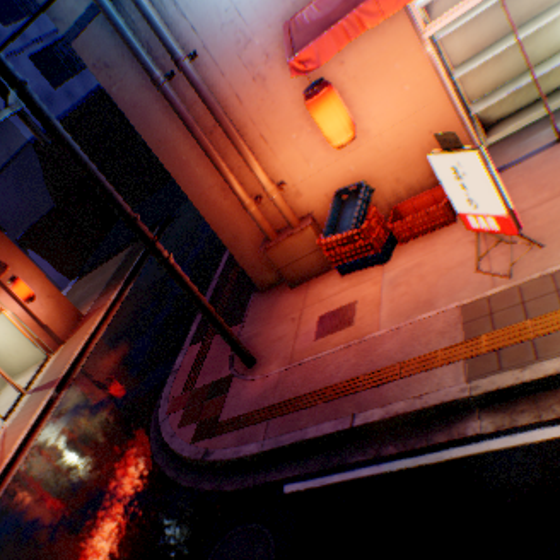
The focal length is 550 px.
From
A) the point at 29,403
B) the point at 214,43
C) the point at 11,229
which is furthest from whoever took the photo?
the point at 11,229

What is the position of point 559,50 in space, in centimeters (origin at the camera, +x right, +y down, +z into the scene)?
(429, -353, 1044)

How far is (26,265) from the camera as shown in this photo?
18.0 m

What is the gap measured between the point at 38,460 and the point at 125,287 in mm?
8393

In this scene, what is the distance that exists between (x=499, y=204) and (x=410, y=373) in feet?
7.13

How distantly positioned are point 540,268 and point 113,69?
7138mm

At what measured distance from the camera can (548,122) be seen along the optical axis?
10215 millimetres

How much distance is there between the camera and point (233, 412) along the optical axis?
8.51 metres

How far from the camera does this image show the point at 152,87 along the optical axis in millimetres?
9569

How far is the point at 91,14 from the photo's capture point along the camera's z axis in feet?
29.7

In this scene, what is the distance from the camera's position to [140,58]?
8.97m

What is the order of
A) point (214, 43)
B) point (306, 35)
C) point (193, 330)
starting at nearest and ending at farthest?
point (306, 35), point (214, 43), point (193, 330)

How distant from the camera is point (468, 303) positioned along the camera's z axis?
7.53 m

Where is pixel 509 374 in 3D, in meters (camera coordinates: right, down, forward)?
(2.34, 1.04, 6.17)

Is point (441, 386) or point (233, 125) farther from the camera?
point (233, 125)

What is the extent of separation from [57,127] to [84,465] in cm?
669

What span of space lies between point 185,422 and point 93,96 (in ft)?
73.0

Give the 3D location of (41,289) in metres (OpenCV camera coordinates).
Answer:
(-8.34, 0.30, 18.14)

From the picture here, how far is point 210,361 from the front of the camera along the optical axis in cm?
1040

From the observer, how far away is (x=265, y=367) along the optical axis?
9.06 meters

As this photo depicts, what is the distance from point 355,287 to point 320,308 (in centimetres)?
67

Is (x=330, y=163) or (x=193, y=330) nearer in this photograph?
(x=330, y=163)

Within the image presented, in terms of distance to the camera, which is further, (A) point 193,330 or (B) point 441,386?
(A) point 193,330
